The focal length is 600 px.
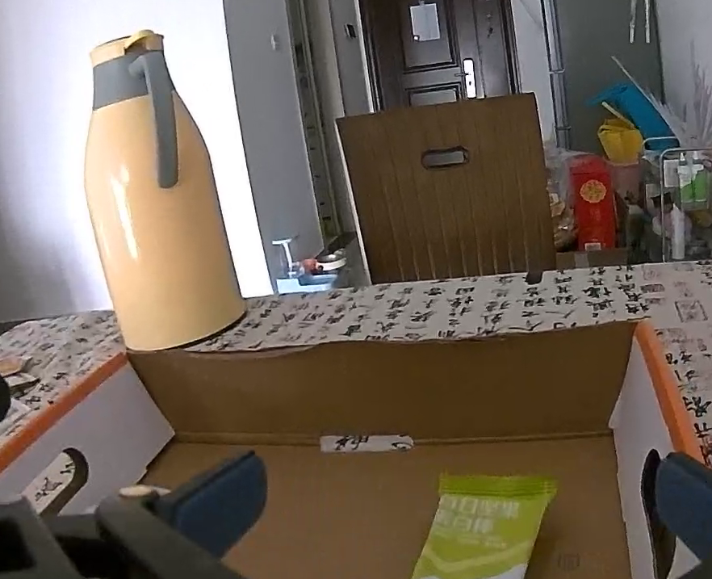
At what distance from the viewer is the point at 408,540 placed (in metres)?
0.27

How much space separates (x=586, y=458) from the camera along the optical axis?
0.29 meters

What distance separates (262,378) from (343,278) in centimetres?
278.3

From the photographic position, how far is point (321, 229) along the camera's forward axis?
11.806 feet

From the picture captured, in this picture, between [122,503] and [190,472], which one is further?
[190,472]

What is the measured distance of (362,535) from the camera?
27.9 cm

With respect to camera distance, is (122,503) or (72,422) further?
(72,422)

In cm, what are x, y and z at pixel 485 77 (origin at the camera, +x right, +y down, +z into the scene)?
(96.4, -167.1, 442.3)

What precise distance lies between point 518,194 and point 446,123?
0.20 m

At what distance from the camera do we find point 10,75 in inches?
117.09

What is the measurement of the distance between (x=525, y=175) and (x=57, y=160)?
2.87 metres

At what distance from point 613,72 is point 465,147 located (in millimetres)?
1958

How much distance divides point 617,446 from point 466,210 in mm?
887

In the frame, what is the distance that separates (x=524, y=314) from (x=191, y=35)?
8.648ft

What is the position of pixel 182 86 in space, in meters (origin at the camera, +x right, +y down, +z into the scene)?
(-0.870, -0.975, 2.724)

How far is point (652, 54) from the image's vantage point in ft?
8.22

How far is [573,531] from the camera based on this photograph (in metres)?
0.24

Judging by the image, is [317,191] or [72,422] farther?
[317,191]

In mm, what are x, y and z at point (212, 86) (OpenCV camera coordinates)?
(-703, -950, 2689)

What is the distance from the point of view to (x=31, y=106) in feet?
9.83

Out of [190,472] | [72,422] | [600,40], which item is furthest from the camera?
[600,40]

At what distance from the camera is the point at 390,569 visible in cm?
25.2

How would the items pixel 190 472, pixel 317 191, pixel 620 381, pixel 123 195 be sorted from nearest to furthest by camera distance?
1. pixel 620 381
2. pixel 190 472
3. pixel 123 195
4. pixel 317 191
